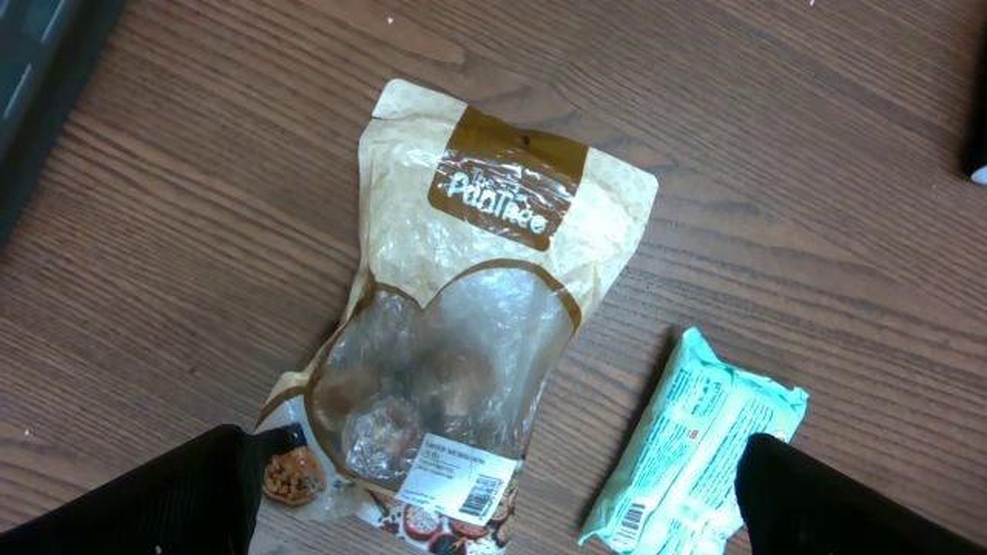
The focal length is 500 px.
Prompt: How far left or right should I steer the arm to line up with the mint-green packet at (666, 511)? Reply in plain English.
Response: 91 millimetres right to line up with the mint-green packet at (666, 511).

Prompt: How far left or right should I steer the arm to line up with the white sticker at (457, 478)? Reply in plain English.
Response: 18 millimetres left to line up with the white sticker at (457, 478).

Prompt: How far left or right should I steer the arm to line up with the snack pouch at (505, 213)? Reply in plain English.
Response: 5 millimetres right to line up with the snack pouch at (505, 213).

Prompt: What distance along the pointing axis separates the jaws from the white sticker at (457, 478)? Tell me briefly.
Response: Still 99 millimetres.

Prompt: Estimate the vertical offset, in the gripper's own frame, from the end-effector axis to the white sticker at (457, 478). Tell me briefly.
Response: 116 millimetres down.

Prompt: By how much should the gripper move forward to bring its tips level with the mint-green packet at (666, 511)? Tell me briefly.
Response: About 111 millimetres, forward only.

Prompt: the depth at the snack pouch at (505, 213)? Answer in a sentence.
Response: I'd say 252 millimetres.

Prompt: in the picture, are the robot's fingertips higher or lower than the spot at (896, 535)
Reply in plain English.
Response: The robot's fingertips are higher in the picture.

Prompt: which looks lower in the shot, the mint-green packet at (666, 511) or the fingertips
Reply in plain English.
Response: The mint-green packet at (666, 511) is lower in the shot.

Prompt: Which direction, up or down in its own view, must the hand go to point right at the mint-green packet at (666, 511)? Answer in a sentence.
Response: It's down.

